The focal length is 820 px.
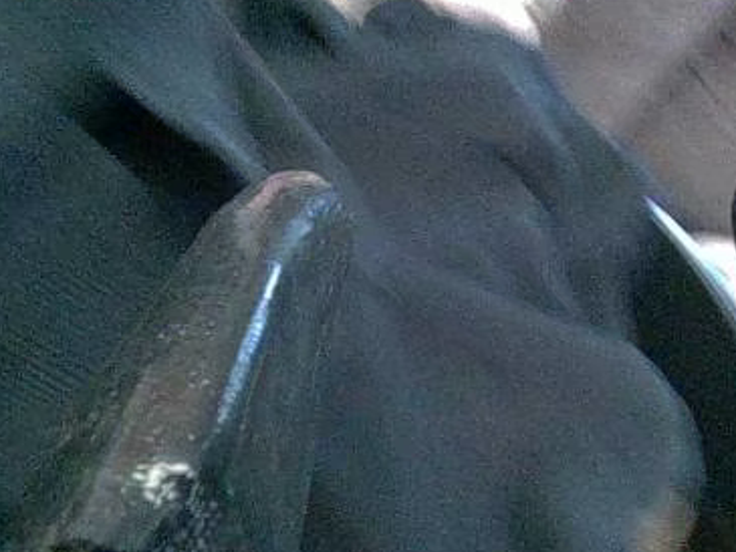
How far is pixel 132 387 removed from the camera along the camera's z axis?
0.064m

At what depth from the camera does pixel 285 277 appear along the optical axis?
0.242 ft

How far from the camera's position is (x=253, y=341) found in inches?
2.63

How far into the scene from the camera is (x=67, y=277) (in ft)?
0.330

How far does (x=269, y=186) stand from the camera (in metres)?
0.088

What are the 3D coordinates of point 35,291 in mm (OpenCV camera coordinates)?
(-39, 2, 99)

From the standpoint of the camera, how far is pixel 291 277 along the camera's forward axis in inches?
2.95

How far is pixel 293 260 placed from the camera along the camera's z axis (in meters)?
0.076

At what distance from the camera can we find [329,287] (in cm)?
8.7

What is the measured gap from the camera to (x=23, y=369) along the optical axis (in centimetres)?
9.9

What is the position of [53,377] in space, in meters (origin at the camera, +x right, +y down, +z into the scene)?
(-0.038, 0.012, 0.100)

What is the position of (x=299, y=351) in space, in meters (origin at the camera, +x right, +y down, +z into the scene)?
(-0.006, 0.006, 0.072)

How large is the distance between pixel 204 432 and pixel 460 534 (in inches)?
3.11
